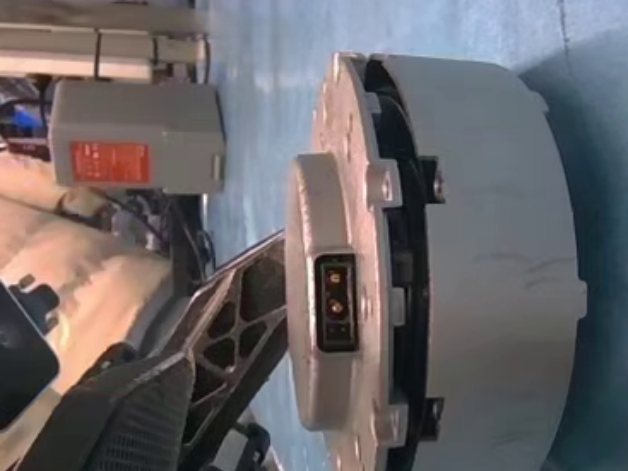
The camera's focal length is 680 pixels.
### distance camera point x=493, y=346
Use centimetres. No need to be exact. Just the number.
10

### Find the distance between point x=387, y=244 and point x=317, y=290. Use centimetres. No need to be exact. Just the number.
2

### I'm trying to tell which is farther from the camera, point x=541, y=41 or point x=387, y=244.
point x=541, y=41

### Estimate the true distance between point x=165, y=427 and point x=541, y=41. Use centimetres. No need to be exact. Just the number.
11

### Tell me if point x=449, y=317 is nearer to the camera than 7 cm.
no

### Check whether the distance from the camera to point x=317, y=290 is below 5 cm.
no

